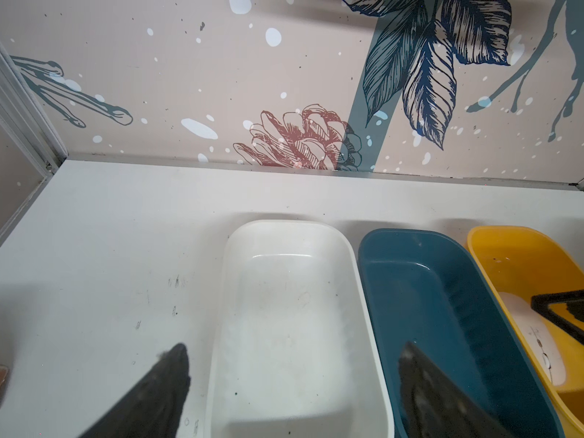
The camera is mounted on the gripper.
Measure pixel (405, 272) to the white bin at (285, 227), straight line. Report lengths in cm. Answer in a sentence.
Answer:
In the real scene, pixel (405, 272) and the white bin at (285, 227) are separated by 20.0 centimeters, point to point.
From where this photo was taken, how far away is the white bin at (285, 227)? Report lengths in cm. Answer in a sentence.
Answer:
Seen from the camera, the white bin at (285, 227) lies at a depth of 34.0 centimeters.
Is pixel (415, 344) more than 20 centimeters from where the picture was taken? Write 1 for yes and 0 for no.
Answer:
1
